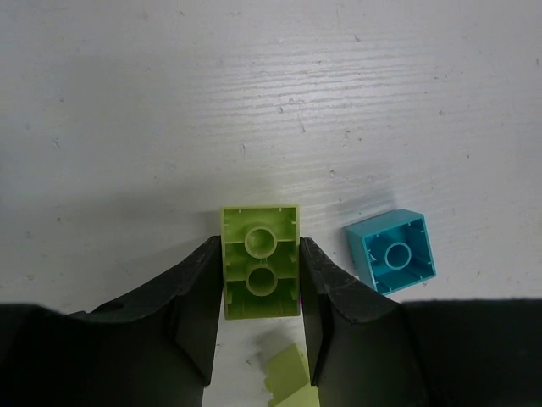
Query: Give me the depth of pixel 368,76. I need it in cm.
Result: 16.0 cm.
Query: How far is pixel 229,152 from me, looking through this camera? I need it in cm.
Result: 15.5 cm.
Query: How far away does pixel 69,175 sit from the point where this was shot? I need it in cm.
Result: 14.6 cm.
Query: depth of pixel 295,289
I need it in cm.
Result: 14.1 cm.
